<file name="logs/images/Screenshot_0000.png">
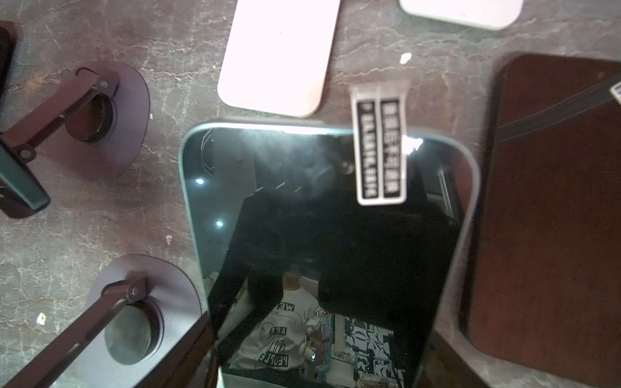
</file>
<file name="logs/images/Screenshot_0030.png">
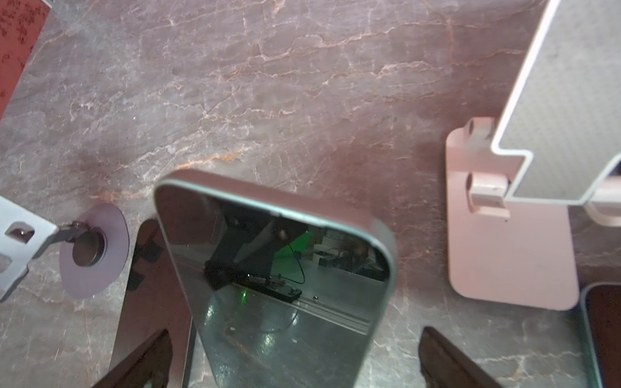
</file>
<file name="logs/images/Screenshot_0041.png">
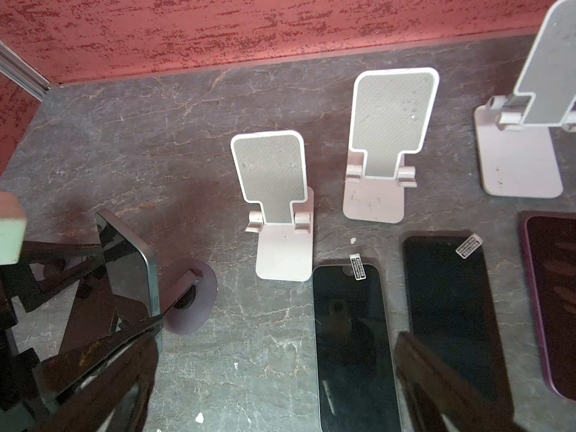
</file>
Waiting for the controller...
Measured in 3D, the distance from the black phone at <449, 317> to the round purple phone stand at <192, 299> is 27.4 centimetres.
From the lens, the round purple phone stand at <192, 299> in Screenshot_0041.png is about 29.3 centimetres away.
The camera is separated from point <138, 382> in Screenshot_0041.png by 8.1 centimetres.
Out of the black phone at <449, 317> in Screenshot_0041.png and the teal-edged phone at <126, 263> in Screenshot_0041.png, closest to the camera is the teal-edged phone.
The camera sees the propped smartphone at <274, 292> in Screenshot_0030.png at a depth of 7.7 centimetres.
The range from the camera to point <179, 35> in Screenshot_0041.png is 40.9 centimetres.
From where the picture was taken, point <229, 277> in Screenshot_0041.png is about 29.7 centimetres away.
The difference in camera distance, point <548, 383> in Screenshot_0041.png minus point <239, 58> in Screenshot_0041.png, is -22.0 centimetres.
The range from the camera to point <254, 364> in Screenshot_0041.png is 26.2 centimetres.
